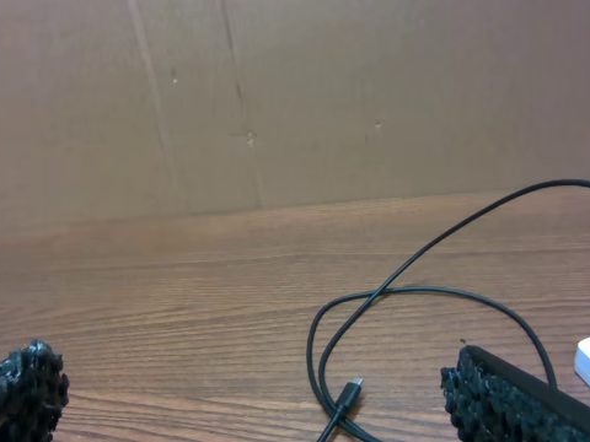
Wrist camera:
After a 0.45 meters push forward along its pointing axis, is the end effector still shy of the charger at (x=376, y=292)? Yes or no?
no
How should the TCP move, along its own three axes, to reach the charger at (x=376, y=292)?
0.113 meters to the right, 0.165 meters down and 0.266 meters forward
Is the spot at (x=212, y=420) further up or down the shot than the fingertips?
down
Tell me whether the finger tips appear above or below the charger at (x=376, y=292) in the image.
below
